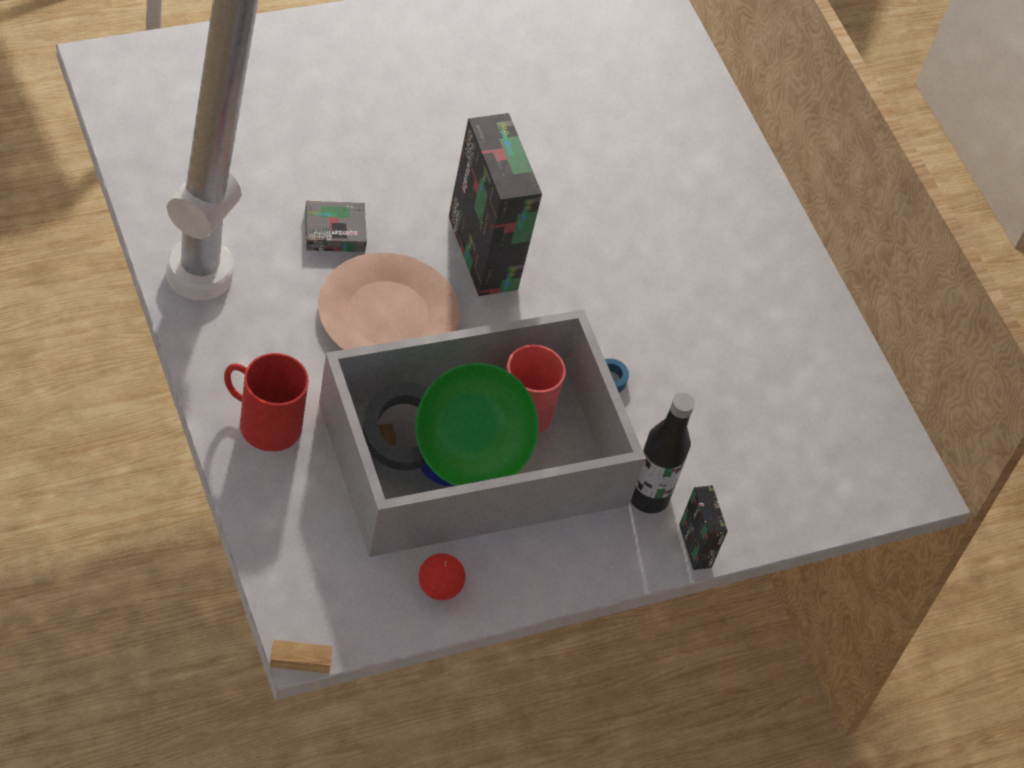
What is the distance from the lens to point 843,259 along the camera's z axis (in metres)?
3.43

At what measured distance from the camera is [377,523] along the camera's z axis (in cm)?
295.6

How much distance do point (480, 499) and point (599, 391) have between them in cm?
26.1

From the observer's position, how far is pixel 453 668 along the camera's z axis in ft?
12.21

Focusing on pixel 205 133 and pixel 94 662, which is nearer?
pixel 205 133

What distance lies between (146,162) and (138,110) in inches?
4.14

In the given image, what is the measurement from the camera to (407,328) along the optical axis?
3254 mm

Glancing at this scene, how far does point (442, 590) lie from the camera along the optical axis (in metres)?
2.96

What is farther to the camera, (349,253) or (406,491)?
(349,253)

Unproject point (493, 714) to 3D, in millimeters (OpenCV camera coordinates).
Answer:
(-30, 544, 3683)

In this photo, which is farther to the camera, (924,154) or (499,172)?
(924,154)

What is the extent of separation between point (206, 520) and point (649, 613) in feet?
2.54

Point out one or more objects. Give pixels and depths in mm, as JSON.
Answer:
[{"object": "box", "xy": [494, 204], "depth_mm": 3165}, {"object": "block", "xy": [301, 656], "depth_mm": 2895}]

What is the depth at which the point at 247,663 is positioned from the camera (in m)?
3.67

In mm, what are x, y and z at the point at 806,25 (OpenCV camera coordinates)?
(446, -543, 3385)

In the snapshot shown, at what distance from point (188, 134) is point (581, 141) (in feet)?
2.02

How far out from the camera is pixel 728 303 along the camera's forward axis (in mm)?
3379

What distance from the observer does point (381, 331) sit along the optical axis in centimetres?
324.4
